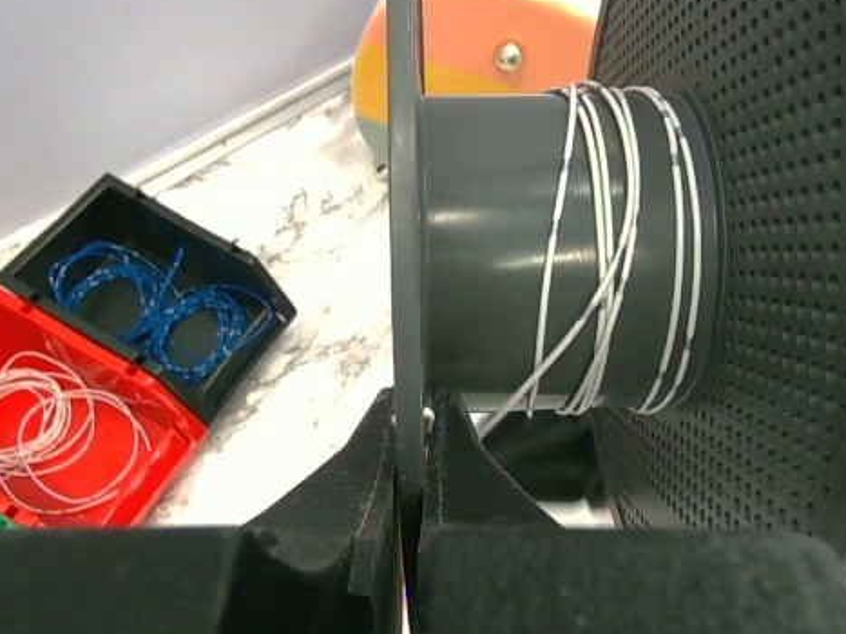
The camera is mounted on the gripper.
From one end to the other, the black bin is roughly 18.4cm.
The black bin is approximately 11.6cm in width.
